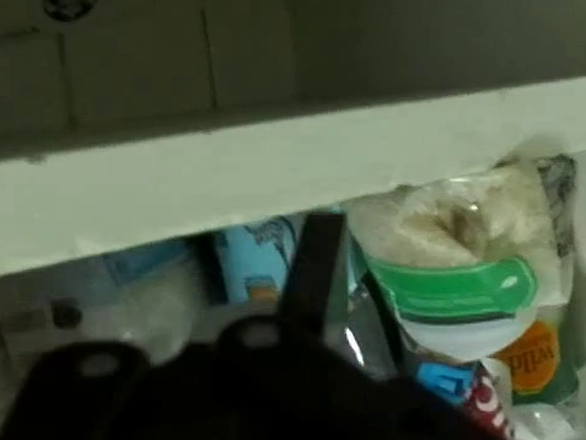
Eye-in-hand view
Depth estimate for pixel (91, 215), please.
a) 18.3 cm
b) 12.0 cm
a) 18.3 cm
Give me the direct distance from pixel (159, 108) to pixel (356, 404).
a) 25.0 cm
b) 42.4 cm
b) 42.4 cm
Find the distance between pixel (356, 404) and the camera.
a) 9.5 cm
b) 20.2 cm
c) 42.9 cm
a) 9.5 cm
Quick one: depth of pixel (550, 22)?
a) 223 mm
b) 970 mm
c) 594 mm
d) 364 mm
d) 364 mm
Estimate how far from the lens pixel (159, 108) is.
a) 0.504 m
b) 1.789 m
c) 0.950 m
a) 0.504 m
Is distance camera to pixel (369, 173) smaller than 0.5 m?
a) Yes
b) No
a) Yes
